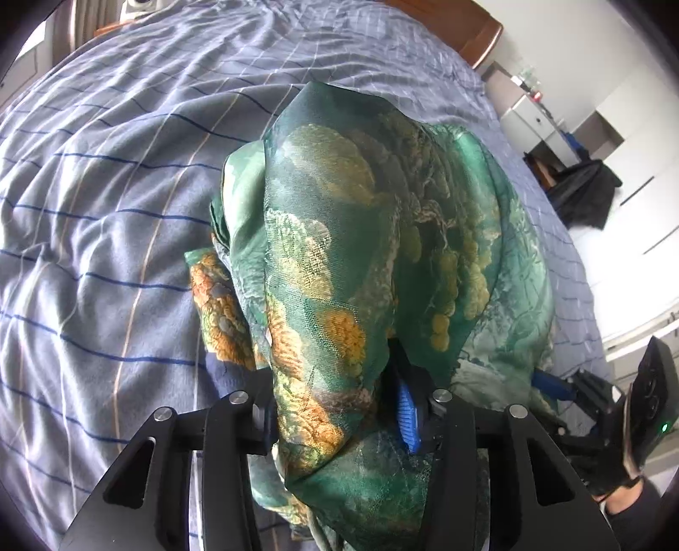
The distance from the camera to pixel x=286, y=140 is 7 centimeters.
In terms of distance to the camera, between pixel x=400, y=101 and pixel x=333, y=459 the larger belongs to pixel x=400, y=101.
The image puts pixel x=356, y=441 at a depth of 8 centimeters.
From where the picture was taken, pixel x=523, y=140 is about 125 centimeters away.
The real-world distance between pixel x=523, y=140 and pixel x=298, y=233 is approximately 197 centimeters.
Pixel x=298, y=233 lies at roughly 7 centimeters from the camera.
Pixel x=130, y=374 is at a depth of 10 centimeters.
